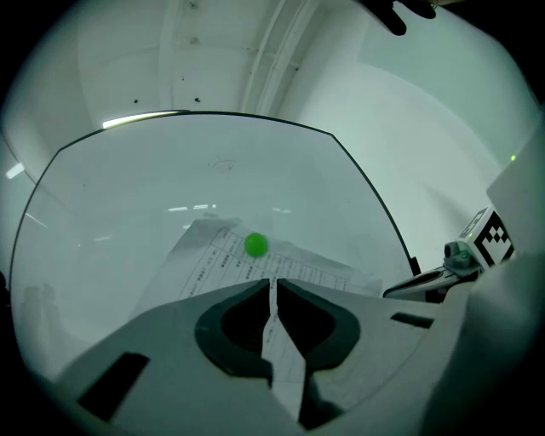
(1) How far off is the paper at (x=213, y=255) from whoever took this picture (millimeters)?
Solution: 146 mm from the camera.
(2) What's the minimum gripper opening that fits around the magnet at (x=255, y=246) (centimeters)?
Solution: Around 3.0 cm across.
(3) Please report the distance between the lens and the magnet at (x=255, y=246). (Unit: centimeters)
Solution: The depth is 16.2 cm.
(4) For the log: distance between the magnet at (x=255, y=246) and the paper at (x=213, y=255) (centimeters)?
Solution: Looks like 5.3 cm.
